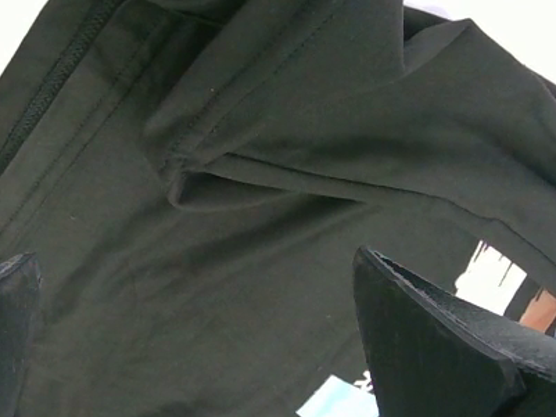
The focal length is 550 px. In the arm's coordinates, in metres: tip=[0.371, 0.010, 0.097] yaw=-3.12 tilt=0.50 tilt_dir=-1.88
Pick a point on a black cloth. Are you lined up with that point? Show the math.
Black cloth: at (194, 155)
Where the gripper would land: (166, 181)
Offset right in the image ≈ 0.008 m
Offset up in the image ≈ 0.015 m
Image right, in the arm's axes = (cos(yaw), sin(yaw)) = (cos(-3.12), sin(-3.12)) = (-1.000, -0.022)
Image up, in the arm's axes = (-sin(yaw), cos(yaw)) = (0.022, -1.000)
Move = offset right * image right + offset up * image up = 0.008 * (-1.000, -0.022) + 0.015 * (0.022, -1.000) = (-0.008, -0.015) m
New position = tip + move = (0.371, 0.010) + (-0.008, -0.015) = (0.363, -0.005) m
Length of the move = sqrt((-0.008)^2 + (-0.015)^2) = 0.017 m
Lined up (within 0.02 m)? 0.017 < 0.02, so yes
